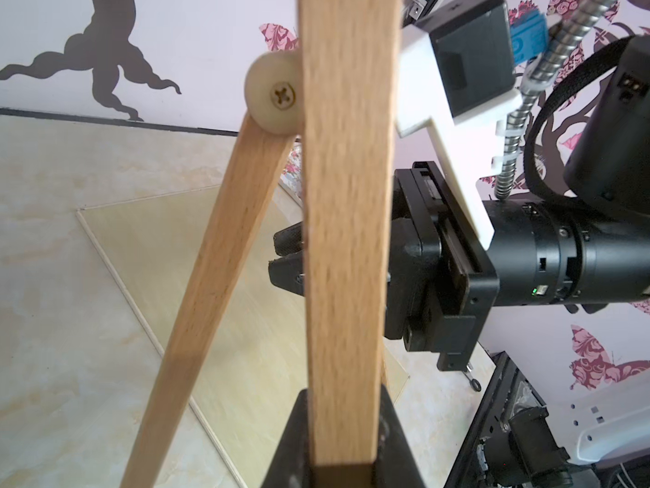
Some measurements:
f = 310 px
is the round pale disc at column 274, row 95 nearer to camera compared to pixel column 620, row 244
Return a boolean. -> True
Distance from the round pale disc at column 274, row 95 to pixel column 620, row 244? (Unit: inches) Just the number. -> 7.2
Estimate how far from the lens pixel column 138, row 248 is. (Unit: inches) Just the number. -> 16.2
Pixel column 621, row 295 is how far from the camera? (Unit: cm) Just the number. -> 15.9
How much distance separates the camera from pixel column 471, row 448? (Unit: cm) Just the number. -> 51.3
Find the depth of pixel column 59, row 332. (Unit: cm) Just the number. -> 31.9
